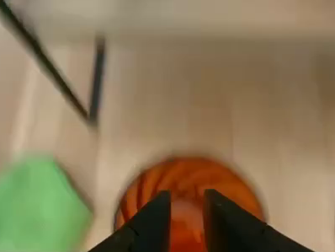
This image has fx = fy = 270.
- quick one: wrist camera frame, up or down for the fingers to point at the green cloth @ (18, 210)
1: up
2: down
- 2
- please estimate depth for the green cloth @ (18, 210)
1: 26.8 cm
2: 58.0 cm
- 1
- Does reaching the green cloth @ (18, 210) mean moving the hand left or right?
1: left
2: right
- 1
